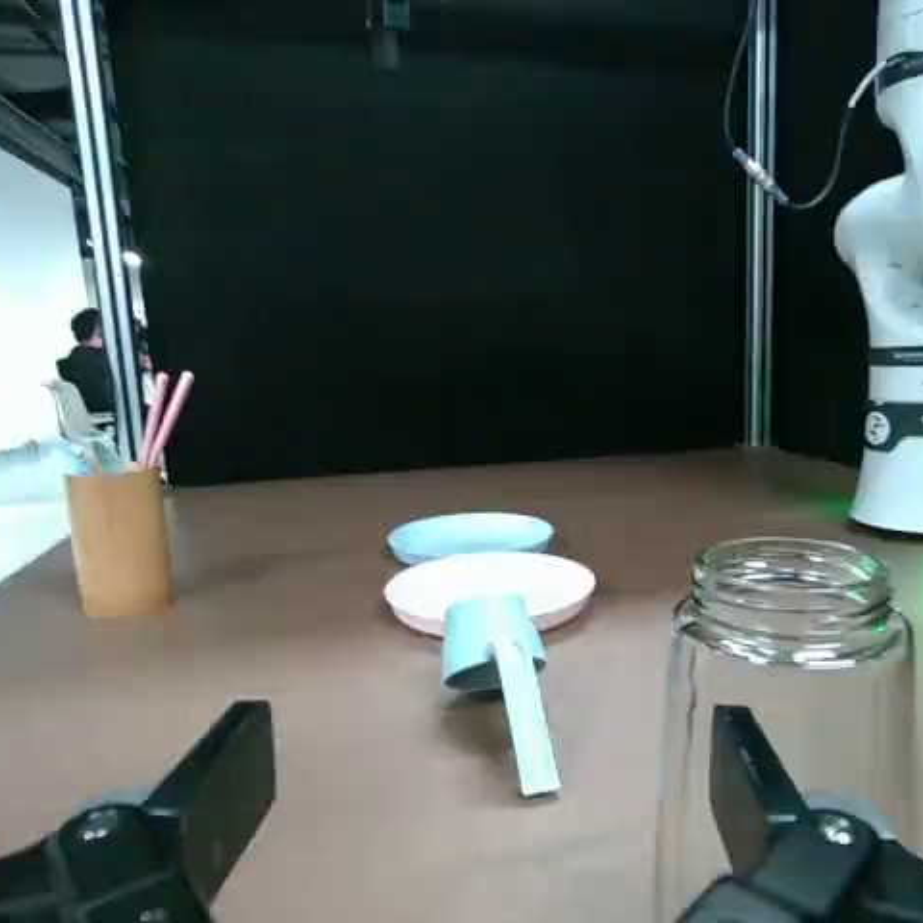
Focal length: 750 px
The distance separating the jar at (795, 712) from the fingertips is 3 inches.
